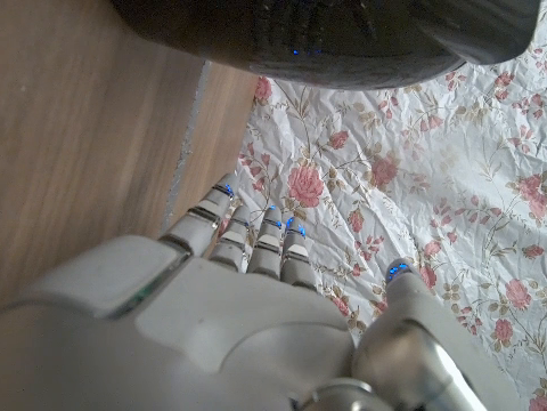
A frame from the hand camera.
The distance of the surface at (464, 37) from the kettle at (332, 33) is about 6 centimeters.
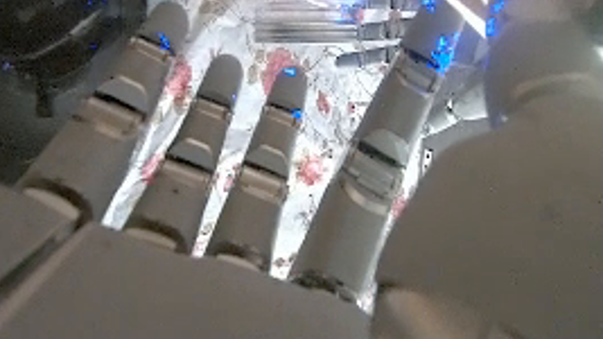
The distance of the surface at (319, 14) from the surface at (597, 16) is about 20 centimeters.
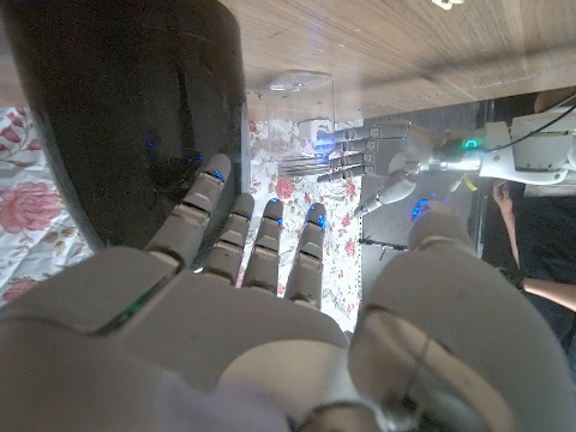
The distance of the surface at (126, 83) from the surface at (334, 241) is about 96 centimeters.
